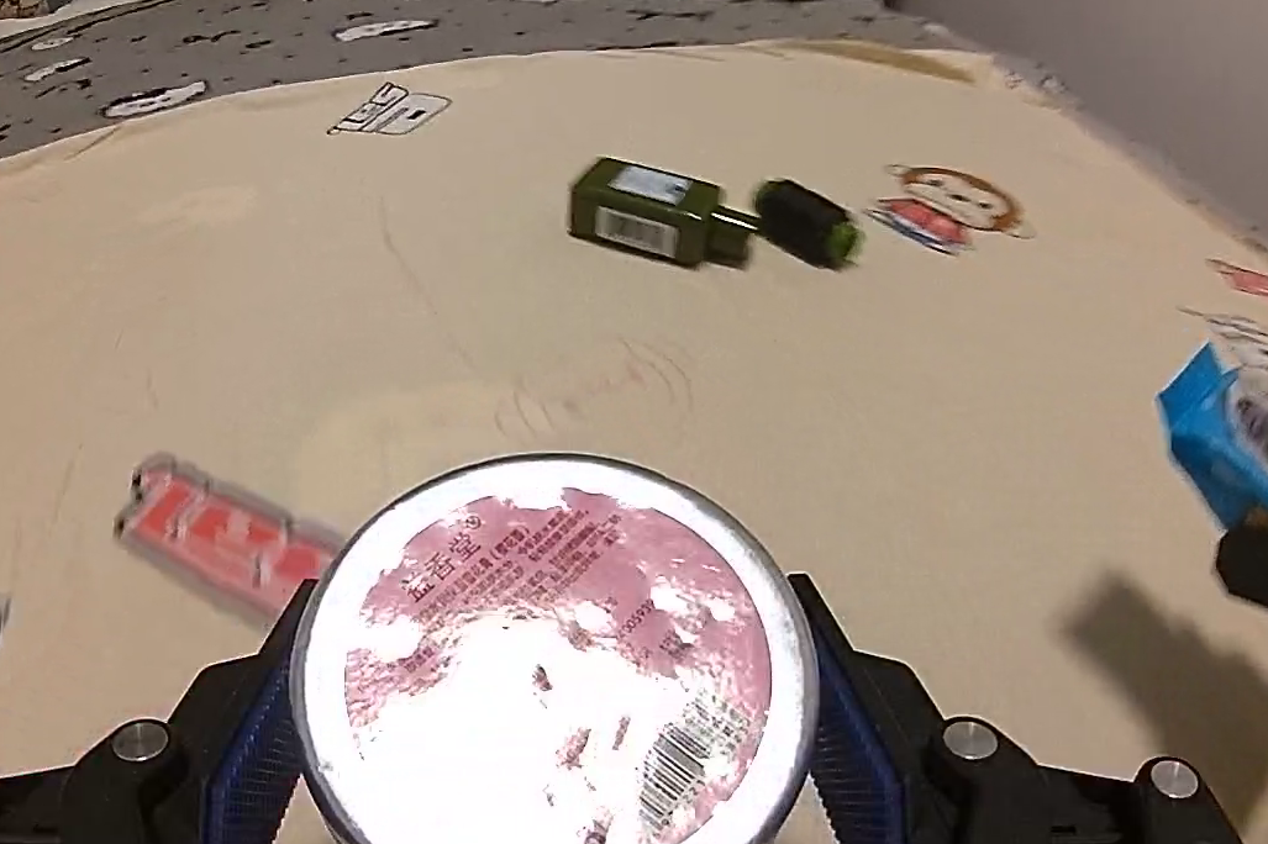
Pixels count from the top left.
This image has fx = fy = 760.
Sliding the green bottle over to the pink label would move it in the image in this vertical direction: down.
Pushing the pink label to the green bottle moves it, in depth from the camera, farther
